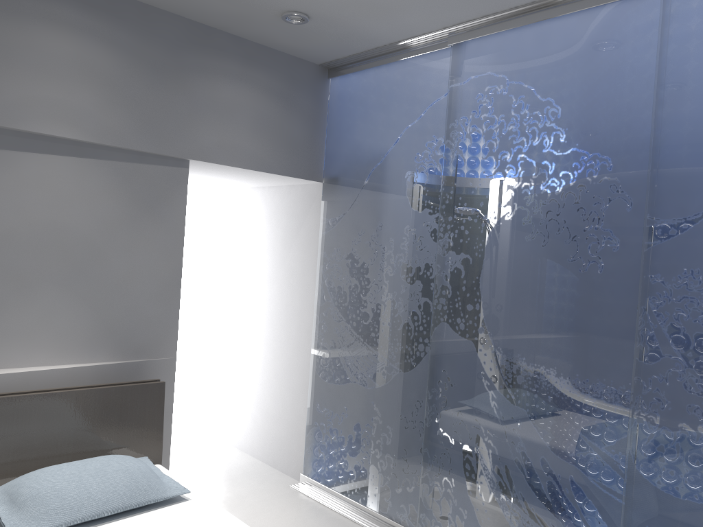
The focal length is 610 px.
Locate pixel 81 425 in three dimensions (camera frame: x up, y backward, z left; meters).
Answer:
(-0.76, -2.84, 1.26)

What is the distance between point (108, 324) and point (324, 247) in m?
1.42

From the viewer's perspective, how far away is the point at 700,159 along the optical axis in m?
2.27

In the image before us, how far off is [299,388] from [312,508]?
782mm

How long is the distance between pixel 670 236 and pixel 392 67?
6.18ft

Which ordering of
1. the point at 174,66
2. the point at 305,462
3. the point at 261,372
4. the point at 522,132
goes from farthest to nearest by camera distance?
the point at 261,372, the point at 305,462, the point at 174,66, the point at 522,132

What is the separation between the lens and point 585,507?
256cm

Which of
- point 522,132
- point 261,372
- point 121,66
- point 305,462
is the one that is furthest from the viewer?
point 261,372

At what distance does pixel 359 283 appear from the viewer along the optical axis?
3.69 meters

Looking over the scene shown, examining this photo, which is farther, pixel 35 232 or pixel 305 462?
pixel 305 462

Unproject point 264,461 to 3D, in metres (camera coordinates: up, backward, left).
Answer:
(-1.42, -4.38, 0.62)

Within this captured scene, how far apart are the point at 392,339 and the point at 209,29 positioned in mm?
2011

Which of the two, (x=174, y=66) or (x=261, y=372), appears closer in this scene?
(x=174, y=66)

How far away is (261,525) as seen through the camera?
3392mm

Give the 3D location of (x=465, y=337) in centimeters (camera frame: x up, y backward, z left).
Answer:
(-37, -305, -57)

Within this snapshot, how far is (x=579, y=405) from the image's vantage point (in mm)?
2599

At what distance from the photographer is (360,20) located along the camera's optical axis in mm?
3141

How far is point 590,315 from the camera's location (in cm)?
258

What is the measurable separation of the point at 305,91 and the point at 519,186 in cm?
165

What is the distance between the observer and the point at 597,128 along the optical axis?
2.59 meters

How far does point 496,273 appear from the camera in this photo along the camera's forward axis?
9.64ft

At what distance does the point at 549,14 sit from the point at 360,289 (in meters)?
1.79

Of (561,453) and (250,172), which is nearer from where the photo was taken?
(561,453)
